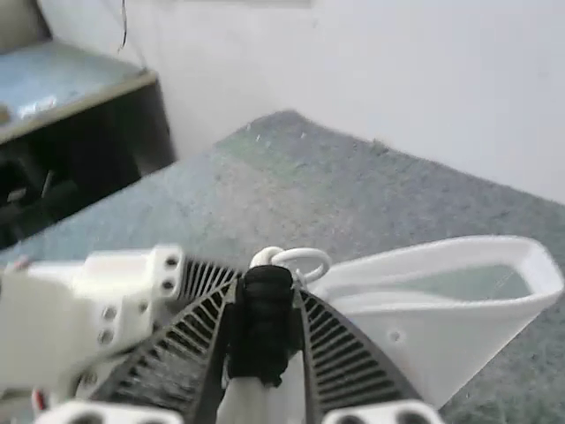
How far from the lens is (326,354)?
0.09 m

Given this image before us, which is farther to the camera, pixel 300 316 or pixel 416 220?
pixel 416 220

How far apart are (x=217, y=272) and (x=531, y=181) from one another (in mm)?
480

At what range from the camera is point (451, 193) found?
1.813 ft

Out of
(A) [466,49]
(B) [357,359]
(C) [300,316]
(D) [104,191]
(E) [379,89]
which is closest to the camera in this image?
(B) [357,359]

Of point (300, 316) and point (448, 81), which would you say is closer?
point (300, 316)

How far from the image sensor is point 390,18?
1.838 ft

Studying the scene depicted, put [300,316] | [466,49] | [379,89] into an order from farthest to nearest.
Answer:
[379,89] → [466,49] → [300,316]

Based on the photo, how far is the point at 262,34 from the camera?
789 millimetres

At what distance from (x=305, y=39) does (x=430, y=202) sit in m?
0.38

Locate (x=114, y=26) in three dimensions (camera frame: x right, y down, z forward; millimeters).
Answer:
(-563, -594, 1273)

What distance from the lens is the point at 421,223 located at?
510mm

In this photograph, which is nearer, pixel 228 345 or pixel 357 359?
pixel 357 359

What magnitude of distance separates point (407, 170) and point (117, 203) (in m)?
0.47

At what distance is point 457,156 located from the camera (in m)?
0.59

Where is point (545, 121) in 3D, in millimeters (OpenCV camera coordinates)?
(301, -108, 474)

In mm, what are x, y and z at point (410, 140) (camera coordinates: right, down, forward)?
(192, -116, 645)

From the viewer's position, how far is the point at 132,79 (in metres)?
1.24

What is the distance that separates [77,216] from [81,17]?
114.2 centimetres

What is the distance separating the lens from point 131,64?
138.1cm

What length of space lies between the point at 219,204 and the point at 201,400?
1.795ft

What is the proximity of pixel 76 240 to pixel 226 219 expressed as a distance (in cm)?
23.3

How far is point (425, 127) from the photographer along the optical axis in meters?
0.61
